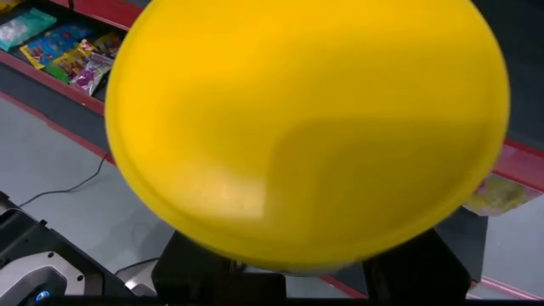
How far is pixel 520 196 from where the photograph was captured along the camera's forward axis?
60.6 cm

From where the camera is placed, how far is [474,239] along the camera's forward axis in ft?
2.16

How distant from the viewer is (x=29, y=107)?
1.41m

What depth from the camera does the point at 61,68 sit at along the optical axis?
0.94m

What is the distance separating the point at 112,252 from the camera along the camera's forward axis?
3.769 feet

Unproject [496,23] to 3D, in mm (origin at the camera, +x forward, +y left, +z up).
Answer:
(400, -323, 188)

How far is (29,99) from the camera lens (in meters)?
1.42

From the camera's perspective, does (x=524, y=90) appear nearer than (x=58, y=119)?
Yes

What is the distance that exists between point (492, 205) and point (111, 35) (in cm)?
130.7

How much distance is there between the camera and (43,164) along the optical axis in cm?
132.4

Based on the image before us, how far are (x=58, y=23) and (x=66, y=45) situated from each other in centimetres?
13.0

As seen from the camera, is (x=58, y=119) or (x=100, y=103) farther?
(x=58, y=119)

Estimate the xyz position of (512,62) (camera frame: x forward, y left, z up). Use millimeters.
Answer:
(352, -304, 116)

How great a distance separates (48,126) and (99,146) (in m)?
0.38

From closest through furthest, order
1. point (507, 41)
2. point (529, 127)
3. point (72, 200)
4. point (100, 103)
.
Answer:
1. point (529, 127)
2. point (507, 41)
3. point (100, 103)
4. point (72, 200)

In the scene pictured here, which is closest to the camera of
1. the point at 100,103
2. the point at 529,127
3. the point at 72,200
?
the point at 529,127

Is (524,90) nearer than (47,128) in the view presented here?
Yes

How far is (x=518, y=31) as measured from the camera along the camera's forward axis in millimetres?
390

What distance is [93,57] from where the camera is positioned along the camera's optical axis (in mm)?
950

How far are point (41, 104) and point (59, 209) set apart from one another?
0.57 metres

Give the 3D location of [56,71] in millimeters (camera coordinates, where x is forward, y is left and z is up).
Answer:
(936, 727, 278)

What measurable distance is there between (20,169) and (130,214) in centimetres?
60.7

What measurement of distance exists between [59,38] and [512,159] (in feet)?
4.29
